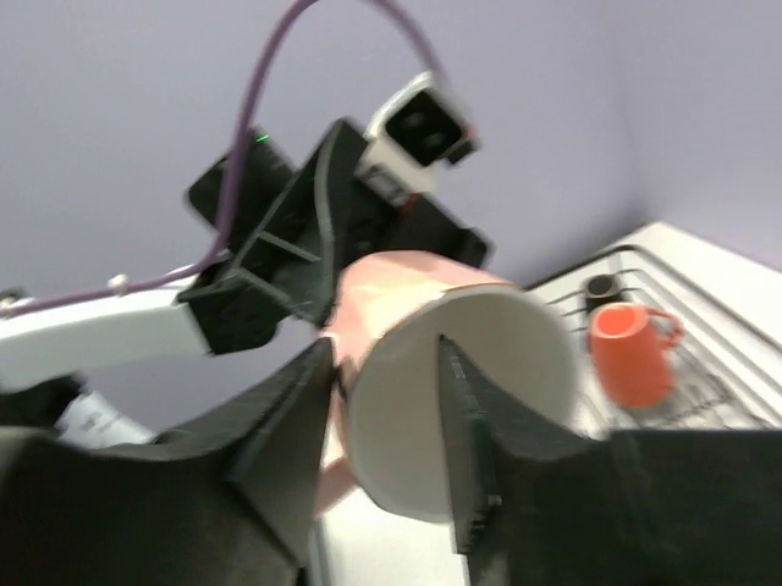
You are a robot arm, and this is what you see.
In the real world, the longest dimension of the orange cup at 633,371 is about 11.9 cm.
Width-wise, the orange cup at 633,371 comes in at 8.4 cm.
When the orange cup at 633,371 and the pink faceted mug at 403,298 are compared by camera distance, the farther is the orange cup.
